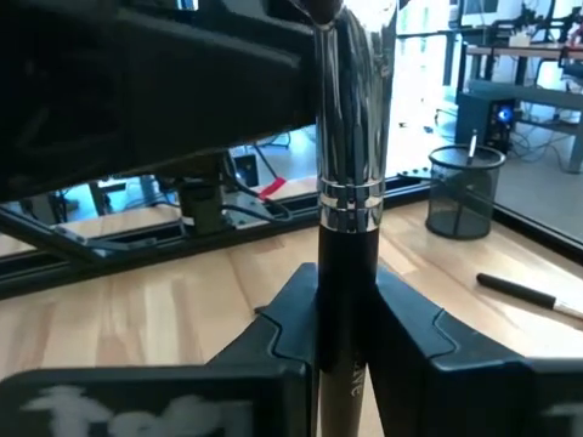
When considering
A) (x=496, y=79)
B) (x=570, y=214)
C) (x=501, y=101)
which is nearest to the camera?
(x=570, y=214)

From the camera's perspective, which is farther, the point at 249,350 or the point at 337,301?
the point at 337,301

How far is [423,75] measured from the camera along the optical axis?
4471 millimetres

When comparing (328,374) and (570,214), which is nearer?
(328,374)

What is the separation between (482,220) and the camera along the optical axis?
1.572 feet

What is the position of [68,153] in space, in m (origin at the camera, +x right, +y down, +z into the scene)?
(-0.048, -0.014, 0.088)

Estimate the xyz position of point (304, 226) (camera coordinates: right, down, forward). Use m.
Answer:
(0.018, 0.010, 0.537)

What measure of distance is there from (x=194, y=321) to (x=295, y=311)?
1.087ft

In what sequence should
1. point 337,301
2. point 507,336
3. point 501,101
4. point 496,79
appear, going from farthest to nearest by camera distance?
point 496,79
point 501,101
point 507,336
point 337,301

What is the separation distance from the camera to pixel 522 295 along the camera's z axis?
0.37 m

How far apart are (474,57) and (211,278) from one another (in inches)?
152.33

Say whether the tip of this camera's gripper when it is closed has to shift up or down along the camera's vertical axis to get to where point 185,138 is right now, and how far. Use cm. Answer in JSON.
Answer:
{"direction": "up", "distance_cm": 3.3}

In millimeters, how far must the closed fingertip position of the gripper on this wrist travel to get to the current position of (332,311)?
22

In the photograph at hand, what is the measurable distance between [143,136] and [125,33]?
0.02 metres

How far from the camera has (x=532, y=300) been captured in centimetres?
36.6

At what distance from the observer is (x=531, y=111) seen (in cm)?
323.3

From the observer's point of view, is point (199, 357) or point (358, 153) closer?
point (358, 153)

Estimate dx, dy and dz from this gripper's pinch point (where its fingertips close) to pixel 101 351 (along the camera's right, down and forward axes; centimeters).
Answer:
(-18.3, 10.0, 24.8)

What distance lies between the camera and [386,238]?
1.631 ft

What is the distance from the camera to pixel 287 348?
0.06m

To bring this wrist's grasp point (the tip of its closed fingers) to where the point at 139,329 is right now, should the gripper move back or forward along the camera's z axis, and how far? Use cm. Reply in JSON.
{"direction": "forward", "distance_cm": 27.1}

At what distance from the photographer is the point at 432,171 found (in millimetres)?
488

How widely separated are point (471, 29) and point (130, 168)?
415.1 cm

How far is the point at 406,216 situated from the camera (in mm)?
550

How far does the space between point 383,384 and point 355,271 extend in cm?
2.4

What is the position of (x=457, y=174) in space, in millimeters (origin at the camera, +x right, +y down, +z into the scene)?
(197, -53, 460)

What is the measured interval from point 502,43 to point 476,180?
11.485 feet
